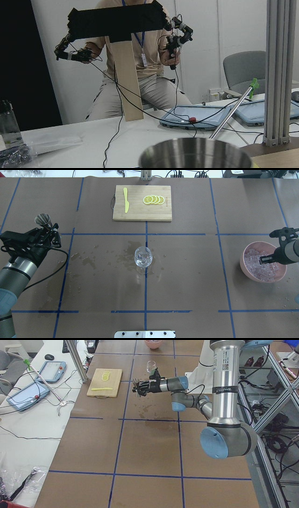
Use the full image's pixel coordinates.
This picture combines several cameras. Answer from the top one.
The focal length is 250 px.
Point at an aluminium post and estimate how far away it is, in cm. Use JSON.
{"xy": [279, 57], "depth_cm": 62.3}
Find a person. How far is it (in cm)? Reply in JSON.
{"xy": [137, 46], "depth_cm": 161.5}
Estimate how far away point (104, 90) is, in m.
1.593
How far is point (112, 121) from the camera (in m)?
1.285
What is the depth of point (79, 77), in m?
2.416
